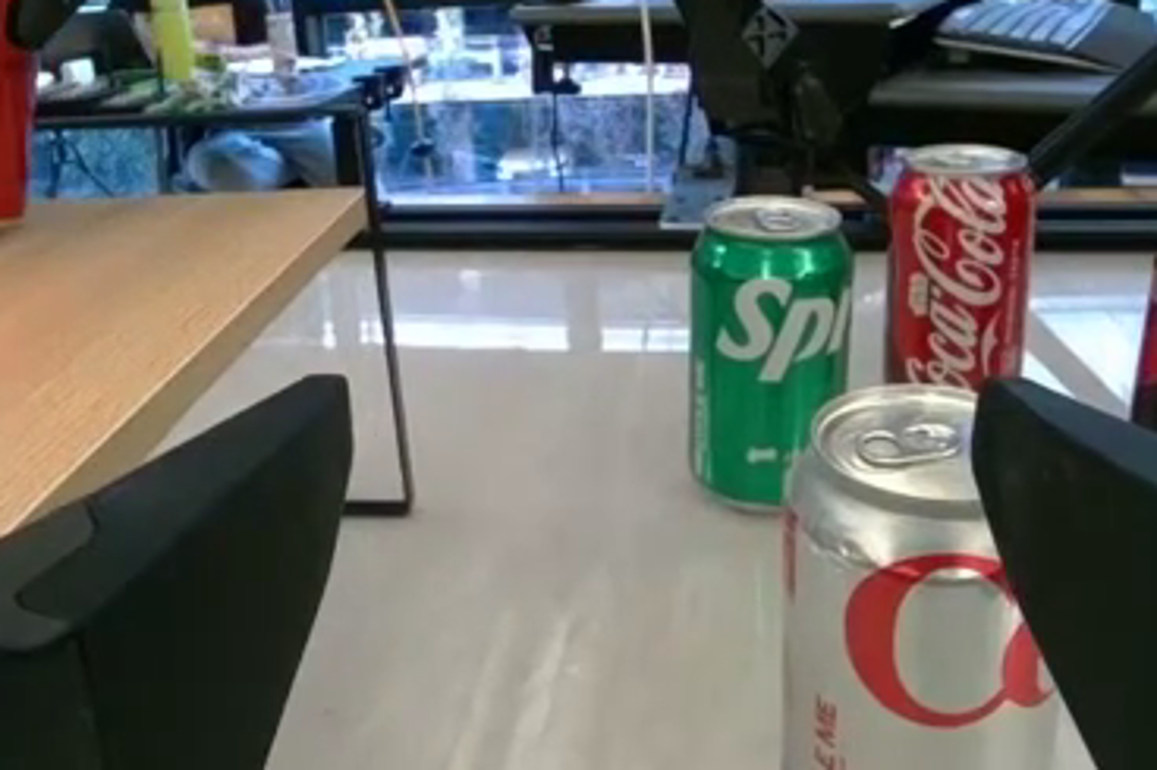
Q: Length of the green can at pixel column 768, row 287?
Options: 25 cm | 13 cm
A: 13 cm
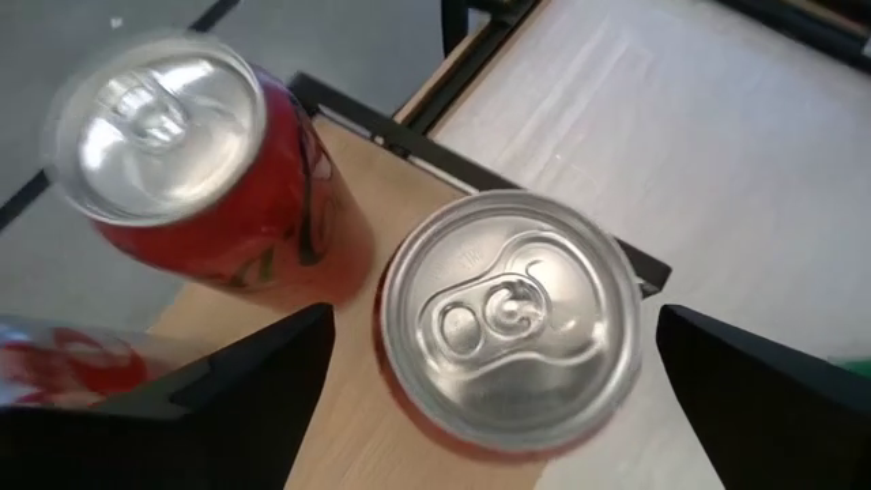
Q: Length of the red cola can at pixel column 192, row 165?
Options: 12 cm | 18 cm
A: 12 cm
